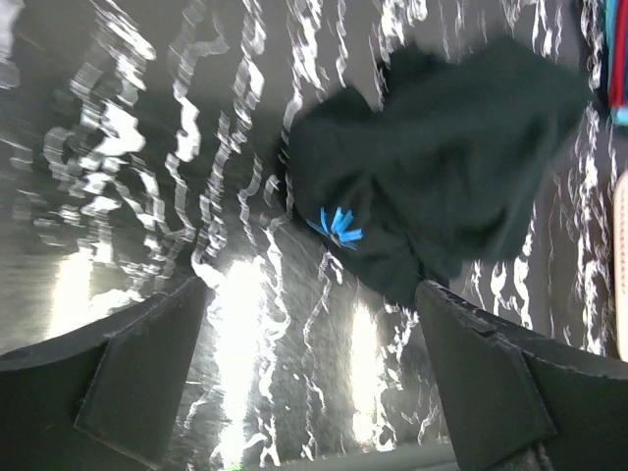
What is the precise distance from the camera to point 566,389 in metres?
0.062

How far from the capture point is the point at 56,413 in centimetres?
6.5

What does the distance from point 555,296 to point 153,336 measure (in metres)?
0.549

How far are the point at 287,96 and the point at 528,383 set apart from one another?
0.347 metres

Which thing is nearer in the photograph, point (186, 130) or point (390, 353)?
point (186, 130)

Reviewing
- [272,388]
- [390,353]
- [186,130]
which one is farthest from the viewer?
[390,353]

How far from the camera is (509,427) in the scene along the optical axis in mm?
82

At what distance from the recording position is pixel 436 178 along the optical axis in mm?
324

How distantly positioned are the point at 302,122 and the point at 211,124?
3.31 inches

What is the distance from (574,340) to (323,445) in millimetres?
384

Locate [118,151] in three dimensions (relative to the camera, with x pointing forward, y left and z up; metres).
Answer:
(0.312, 0.162, 0.072)

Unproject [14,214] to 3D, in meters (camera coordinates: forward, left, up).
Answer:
(0.284, 0.226, 0.019)

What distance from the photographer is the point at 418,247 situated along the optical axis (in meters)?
0.382

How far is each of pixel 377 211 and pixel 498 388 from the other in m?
0.252

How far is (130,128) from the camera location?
0.316 m

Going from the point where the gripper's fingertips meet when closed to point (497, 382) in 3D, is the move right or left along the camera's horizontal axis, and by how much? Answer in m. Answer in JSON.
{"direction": "right", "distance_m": 0.044}

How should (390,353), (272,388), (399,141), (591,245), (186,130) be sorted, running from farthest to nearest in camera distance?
(591,245), (390,353), (272,388), (186,130), (399,141)

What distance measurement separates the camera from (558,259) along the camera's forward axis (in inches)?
20.16

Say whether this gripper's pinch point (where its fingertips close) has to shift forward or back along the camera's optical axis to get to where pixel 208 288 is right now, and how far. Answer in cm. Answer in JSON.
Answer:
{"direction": "forward", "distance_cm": 18.7}

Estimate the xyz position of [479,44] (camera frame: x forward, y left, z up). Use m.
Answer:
(0.468, -0.203, 0.240)

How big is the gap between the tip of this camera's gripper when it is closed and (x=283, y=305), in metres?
0.220

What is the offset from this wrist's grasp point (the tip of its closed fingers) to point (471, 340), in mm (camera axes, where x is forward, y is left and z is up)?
(-49, -43, -8)

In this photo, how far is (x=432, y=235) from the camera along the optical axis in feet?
1.199

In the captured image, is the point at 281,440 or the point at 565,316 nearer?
the point at 281,440

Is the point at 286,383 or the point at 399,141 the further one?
the point at 286,383

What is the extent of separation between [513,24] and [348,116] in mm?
300

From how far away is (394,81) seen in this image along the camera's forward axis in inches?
16.17
